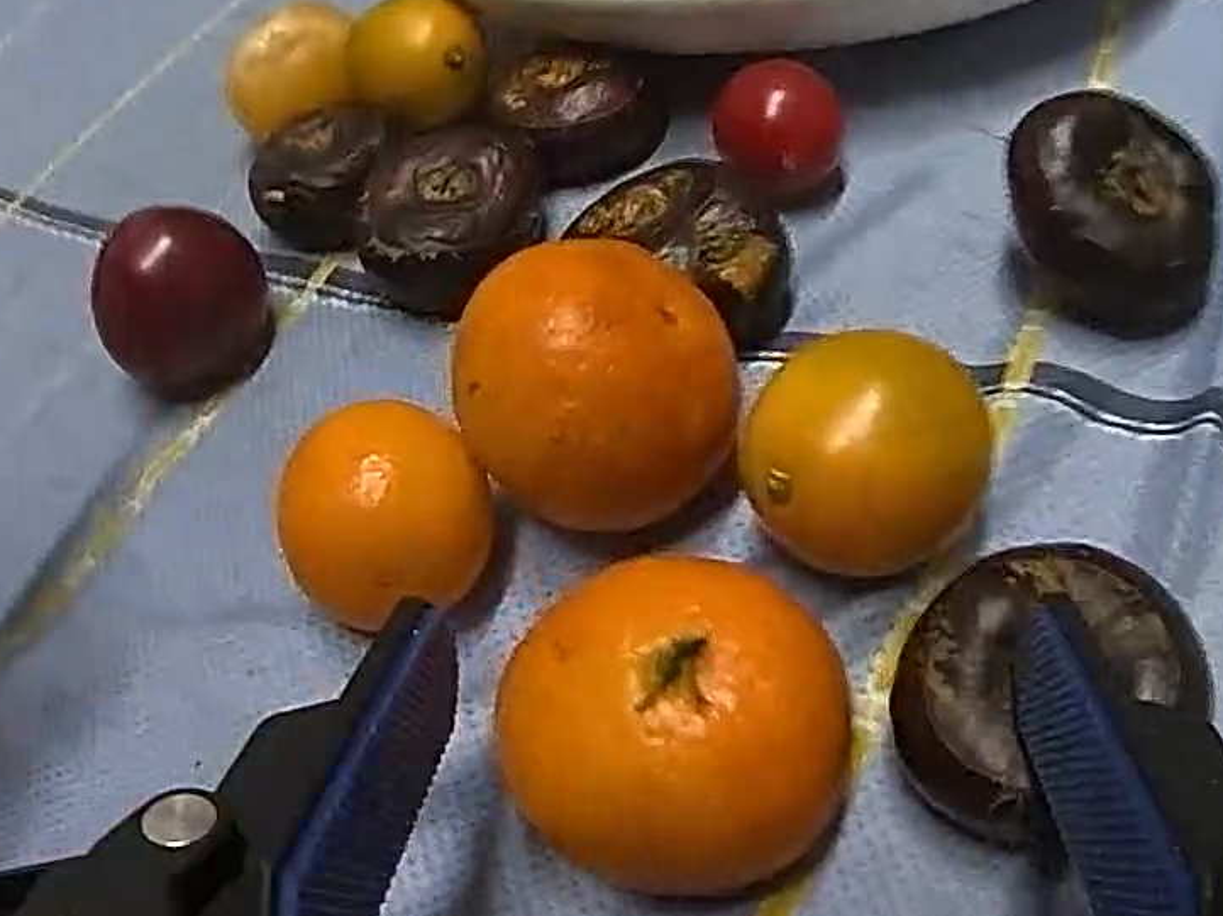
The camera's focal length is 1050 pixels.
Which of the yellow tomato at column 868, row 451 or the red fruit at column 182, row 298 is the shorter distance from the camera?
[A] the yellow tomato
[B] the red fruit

[A]

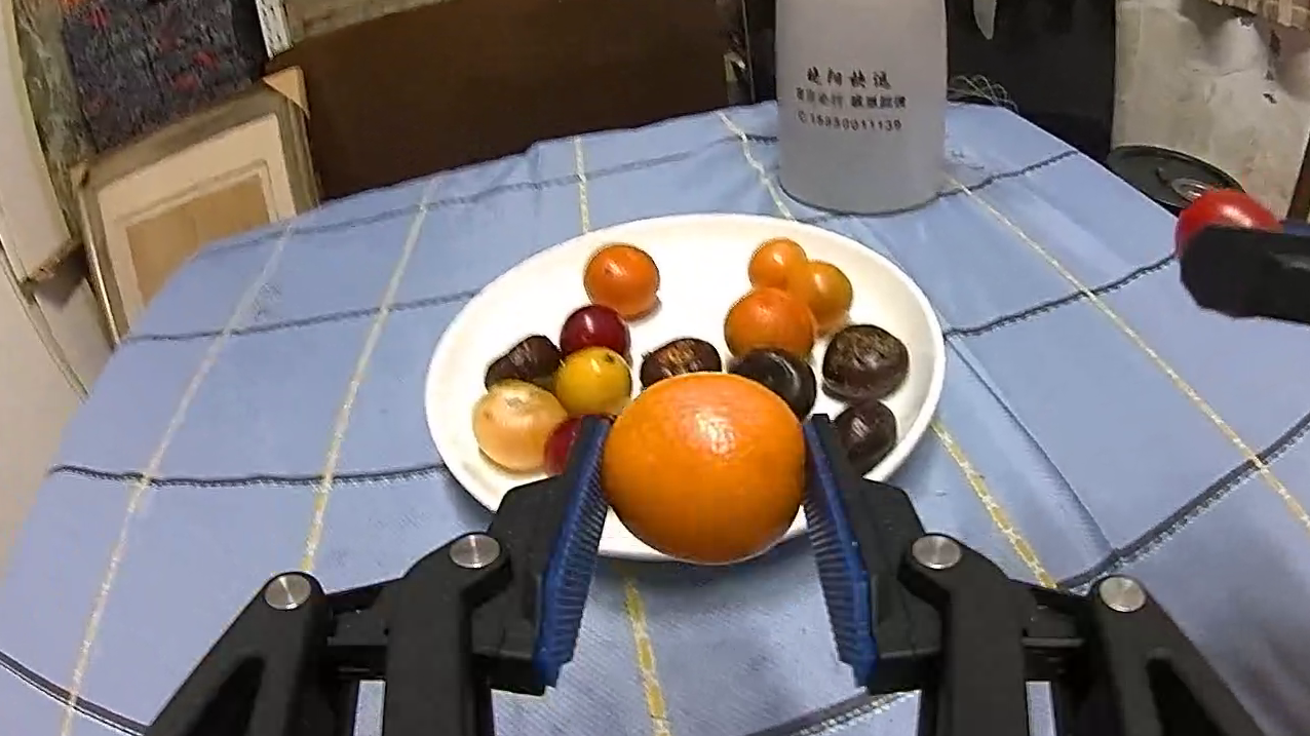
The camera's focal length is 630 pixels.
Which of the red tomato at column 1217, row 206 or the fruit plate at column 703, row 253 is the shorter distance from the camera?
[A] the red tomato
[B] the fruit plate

[A]

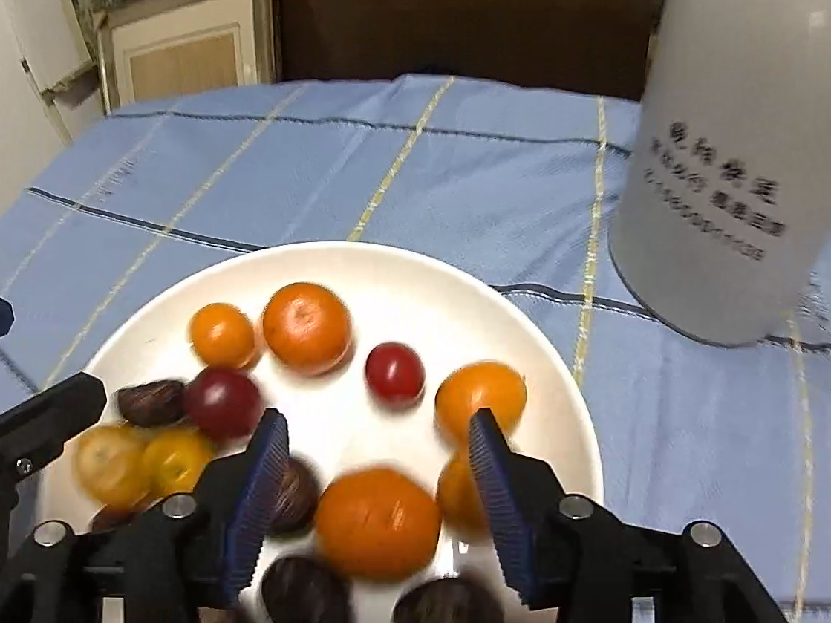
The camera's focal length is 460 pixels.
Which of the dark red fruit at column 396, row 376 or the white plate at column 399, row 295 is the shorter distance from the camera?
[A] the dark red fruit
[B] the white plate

[A]

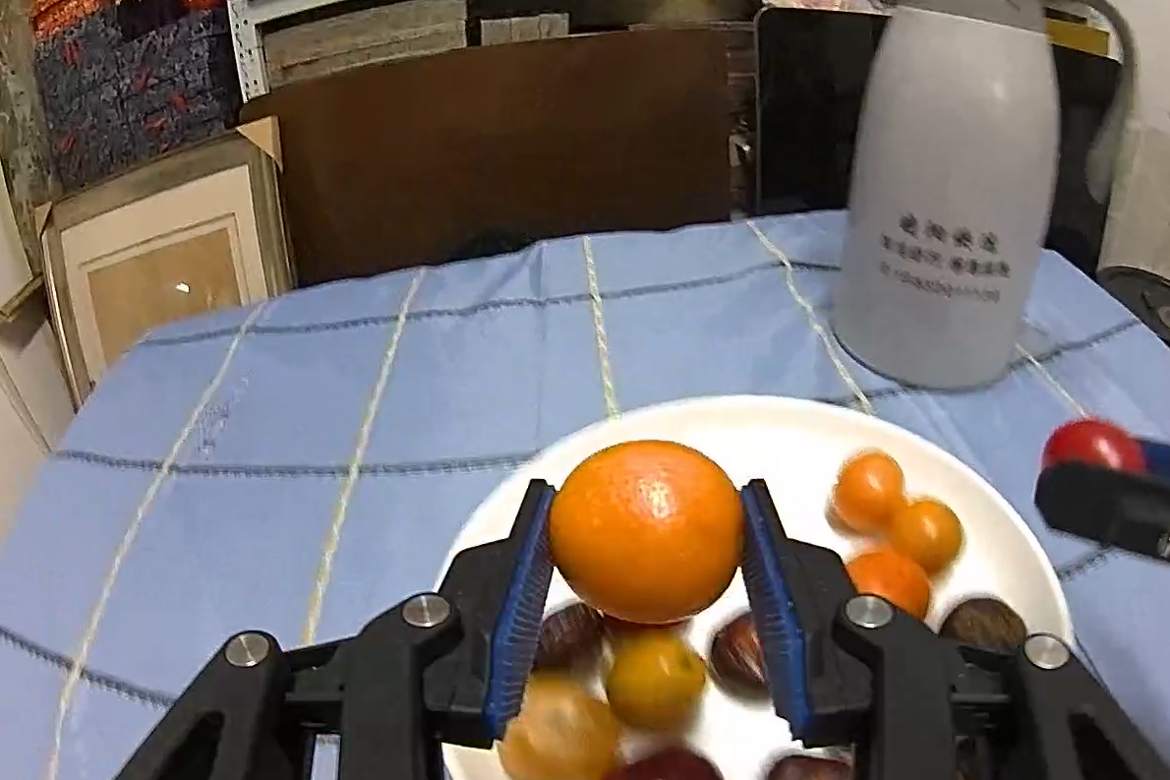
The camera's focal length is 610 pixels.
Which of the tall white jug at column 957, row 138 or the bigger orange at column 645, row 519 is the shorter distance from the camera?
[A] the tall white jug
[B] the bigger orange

[B]

